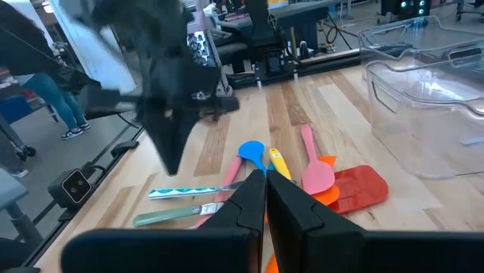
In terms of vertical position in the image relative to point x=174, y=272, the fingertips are further up.
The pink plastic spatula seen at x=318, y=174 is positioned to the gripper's right.
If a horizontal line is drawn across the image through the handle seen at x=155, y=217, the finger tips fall above it.
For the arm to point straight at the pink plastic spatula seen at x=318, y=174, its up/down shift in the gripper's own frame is 9.2cm down.
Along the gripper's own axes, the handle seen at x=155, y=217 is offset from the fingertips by 12.9cm left, 15.8cm down and 17.5cm forward.
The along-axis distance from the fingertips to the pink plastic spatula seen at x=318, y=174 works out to 17.3cm.
